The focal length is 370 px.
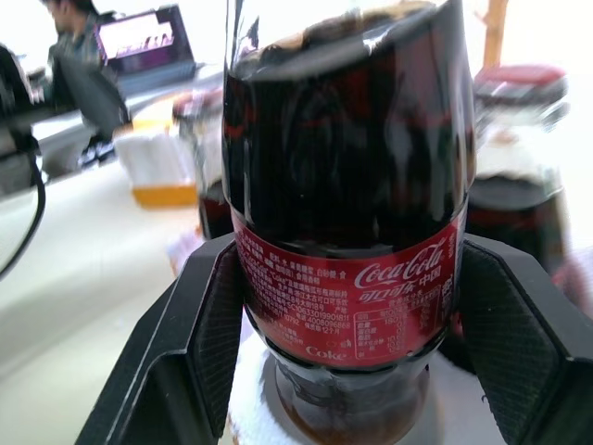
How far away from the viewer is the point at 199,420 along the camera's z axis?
2.48 inches

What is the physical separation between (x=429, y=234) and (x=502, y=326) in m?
0.02

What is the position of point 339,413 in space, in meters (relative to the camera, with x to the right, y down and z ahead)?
(0.012, 0.047, 0.089)

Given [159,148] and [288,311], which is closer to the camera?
[288,311]

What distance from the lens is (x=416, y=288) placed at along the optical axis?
6.6 centimetres

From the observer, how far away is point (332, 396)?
0.278 ft

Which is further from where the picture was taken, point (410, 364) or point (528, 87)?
point (528, 87)

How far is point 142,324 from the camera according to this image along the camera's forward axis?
0.06 m

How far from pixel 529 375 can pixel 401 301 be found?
2.4 cm

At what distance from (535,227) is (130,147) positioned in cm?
40.8

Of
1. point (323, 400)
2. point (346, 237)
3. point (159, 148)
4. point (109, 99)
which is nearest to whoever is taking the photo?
point (346, 237)

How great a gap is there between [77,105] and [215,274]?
0.404 ft

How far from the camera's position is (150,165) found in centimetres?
42.8

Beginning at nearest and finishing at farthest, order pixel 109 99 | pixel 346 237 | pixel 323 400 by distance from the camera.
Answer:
pixel 346 237
pixel 323 400
pixel 109 99

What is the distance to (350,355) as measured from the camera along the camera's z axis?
71mm

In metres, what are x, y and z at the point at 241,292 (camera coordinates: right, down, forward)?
(-0.012, 0.016, 0.084)

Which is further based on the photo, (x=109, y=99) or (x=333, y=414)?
(x=109, y=99)

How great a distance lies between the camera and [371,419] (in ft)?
0.30

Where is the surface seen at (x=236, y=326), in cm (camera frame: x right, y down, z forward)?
(-1.2, 2.3, 7.9)

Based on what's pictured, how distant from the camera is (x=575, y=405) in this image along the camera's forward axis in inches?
2.19

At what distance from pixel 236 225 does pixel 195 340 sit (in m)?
0.02

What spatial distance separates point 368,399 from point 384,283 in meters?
0.04

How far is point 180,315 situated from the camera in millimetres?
62
